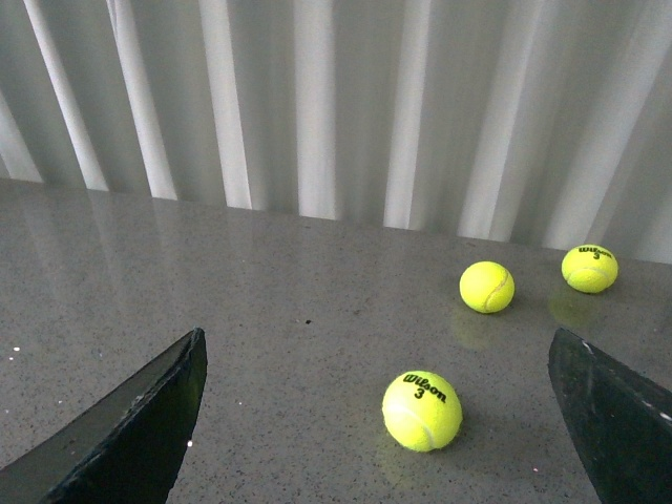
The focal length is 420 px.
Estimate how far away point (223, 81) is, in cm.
66.7
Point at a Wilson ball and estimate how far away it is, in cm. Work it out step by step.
Pixel: (421, 403)
Edge pixels: (385, 418), (460, 403)
Size in the image = √((460 - 385)² + (418 - 403)²) = 76 px
Physical size ≈ 6.7 cm
Distance = focal length × physical size / size in the image = 420 × 6.7 / 76 = 37.0 cm
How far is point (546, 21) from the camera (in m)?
0.538
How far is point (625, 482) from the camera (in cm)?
7.7
